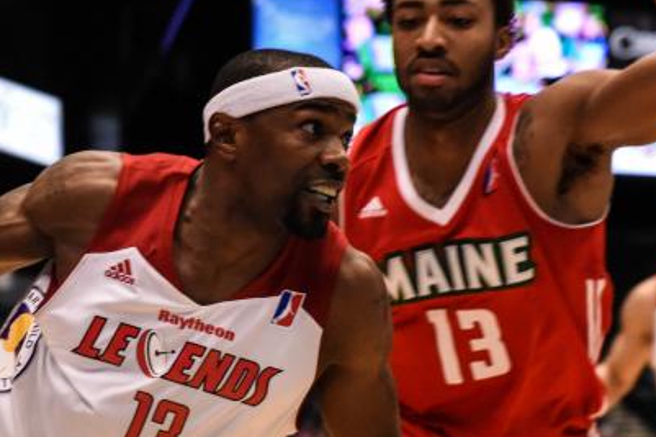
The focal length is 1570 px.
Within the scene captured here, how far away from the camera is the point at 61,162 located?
377 centimetres

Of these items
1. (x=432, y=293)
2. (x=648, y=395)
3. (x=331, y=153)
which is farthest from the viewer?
(x=648, y=395)

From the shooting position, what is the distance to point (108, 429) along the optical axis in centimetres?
357

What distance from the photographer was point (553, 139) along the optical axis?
4.24 metres

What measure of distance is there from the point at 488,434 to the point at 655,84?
1.11 meters

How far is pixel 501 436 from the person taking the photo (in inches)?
174

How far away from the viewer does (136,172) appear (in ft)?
12.4

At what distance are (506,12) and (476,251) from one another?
0.76m

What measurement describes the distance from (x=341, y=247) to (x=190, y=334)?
0.45m

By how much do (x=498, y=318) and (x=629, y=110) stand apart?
671 millimetres

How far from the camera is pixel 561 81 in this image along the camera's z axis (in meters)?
4.26

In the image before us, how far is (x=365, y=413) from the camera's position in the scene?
389cm

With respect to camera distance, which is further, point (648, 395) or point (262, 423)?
point (648, 395)

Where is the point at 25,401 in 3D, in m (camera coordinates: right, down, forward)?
(-0.71, 0.43, 3.68)

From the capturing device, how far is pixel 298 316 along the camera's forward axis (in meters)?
3.74

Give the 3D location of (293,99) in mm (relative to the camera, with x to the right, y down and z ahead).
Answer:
(-81, -282, 3701)

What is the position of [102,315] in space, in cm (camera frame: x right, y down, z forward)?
(-52, 22, 362)

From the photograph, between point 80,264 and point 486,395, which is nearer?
point 80,264

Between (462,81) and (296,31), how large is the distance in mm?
16649

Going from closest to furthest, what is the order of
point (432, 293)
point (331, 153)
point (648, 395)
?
1. point (331, 153)
2. point (432, 293)
3. point (648, 395)

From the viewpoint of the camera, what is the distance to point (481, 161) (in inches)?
172

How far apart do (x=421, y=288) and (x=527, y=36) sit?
669 inches
